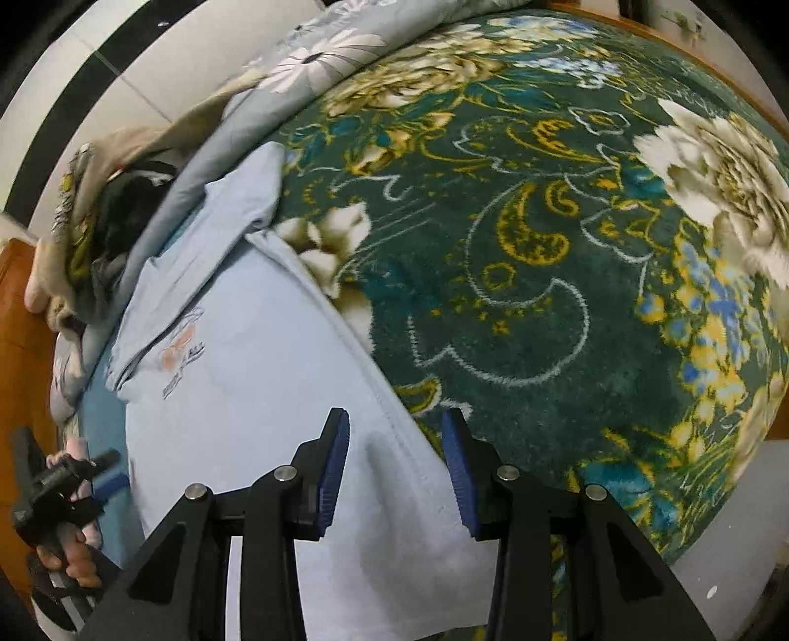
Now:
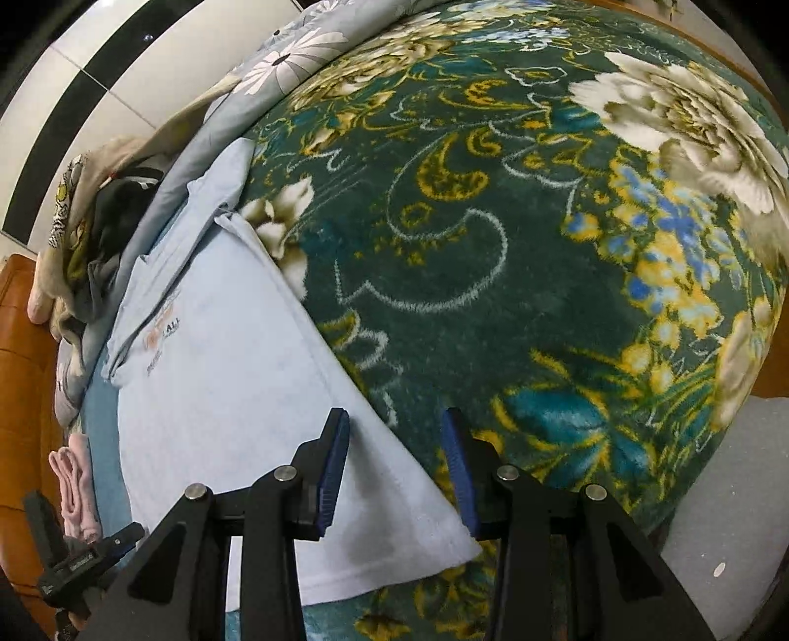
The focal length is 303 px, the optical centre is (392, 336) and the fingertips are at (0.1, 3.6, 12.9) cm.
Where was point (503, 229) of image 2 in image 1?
[586, 305]
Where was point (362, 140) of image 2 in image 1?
[425, 169]
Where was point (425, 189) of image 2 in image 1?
[506, 246]
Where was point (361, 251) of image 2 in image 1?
[439, 309]
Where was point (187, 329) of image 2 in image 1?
[215, 358]
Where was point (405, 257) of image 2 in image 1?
[489, 324]
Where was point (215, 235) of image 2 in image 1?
[244, 253]
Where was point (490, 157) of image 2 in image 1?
[569, 217]
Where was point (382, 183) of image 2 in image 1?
[456, 228]
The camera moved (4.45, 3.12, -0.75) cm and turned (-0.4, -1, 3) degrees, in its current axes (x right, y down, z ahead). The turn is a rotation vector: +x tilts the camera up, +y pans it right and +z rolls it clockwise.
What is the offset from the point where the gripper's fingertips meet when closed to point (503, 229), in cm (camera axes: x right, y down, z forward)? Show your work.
Match in image 1: (586, 305)
Lens distortion: too large to triangulate
Depth ≈ 13.6 cm
Right of the camera ≈ 5.5 cm
Down from the camera ≈ -5.3 cm
Offset = (right, down, depth) - fingertips = (5.5, -5.3, 13.6) - (0.1, 3.6, 12.9) = (5.4, -8.9, 0.7) cm
Would the fingertips close on that exact spot? no
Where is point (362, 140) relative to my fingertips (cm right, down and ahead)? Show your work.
Match in image 1: (425, 169)
Lens distortion: too large to triangulate
Depth ≈ 20.4 cm
Right of the camera ≈ -2.4 cm
Down from the camera ≈ -15.7 cm
Offset = (right, down, depth) - fingertips = (-2.4, -15.7, 20.4) - (0.1, 3.6, 12.9) = (-2.5, -19.3, 7.5) cm
Would the fingertips close on that exact spot? no
